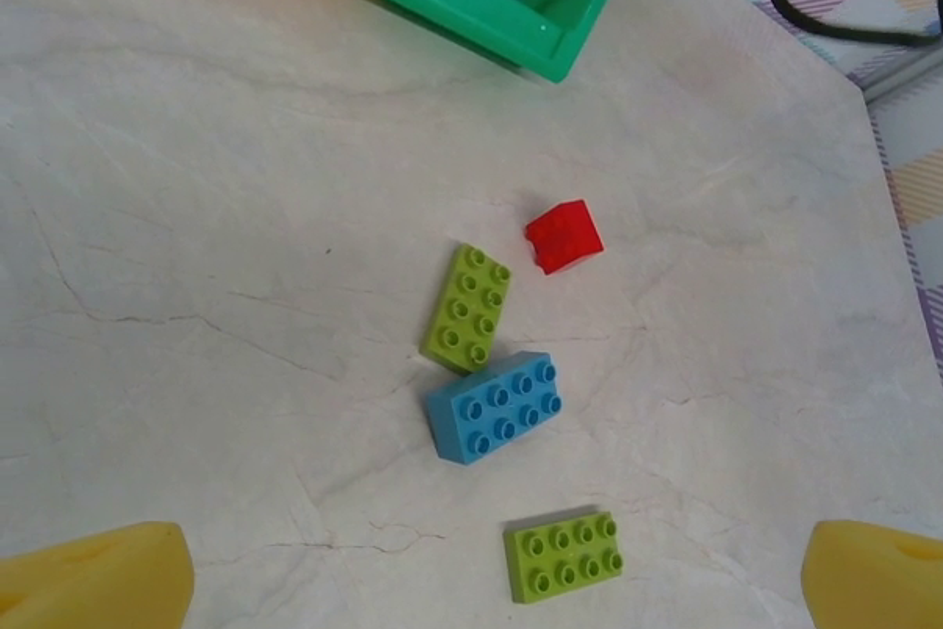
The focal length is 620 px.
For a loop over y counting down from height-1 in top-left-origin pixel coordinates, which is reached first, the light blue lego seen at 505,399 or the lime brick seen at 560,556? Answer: the lime brick
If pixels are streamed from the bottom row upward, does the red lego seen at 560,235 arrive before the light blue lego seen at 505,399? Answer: no
